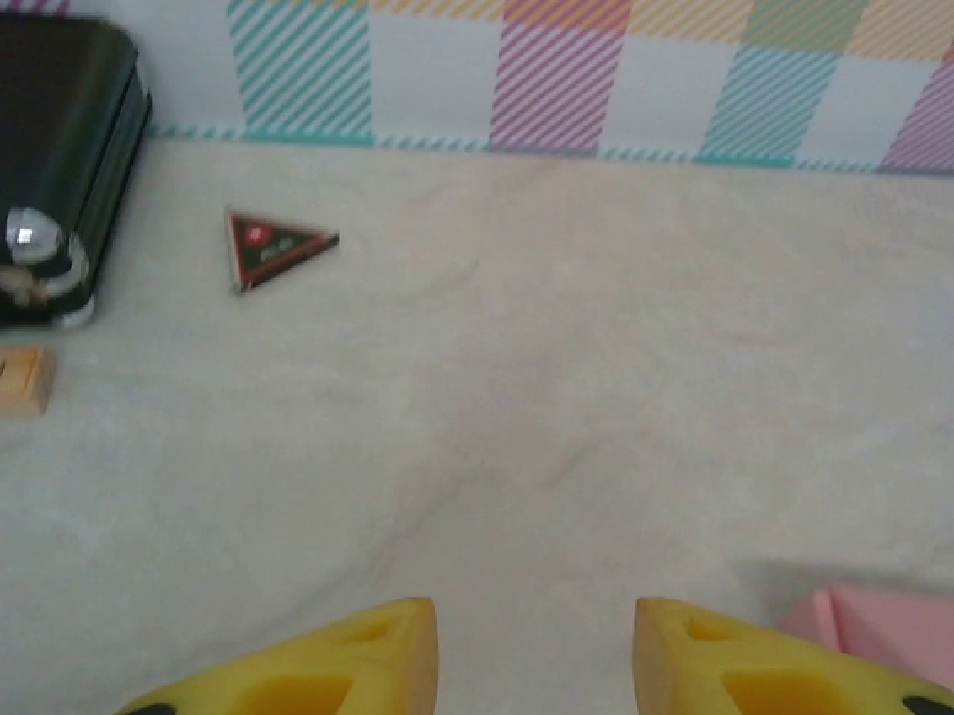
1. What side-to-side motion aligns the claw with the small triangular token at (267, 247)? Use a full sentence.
To be in line with the small triangular token at (267, 247), the fingertips should slide 149mm to the left.
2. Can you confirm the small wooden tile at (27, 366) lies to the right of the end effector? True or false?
false
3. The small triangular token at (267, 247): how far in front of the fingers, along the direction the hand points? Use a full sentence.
To be level with the small triangular token at (267, 247), the gripper must still advance 304mm.
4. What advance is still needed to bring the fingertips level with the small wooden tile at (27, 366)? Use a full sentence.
The approach depth from the fingertips to the small wooden tile at (27, 366) is about 203mm.
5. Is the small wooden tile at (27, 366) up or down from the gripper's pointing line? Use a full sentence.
In the gripper's frame, the vertical direction toward the small wooden tile at (27, 366) is down.
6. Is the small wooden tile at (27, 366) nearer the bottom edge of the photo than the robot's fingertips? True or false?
False.
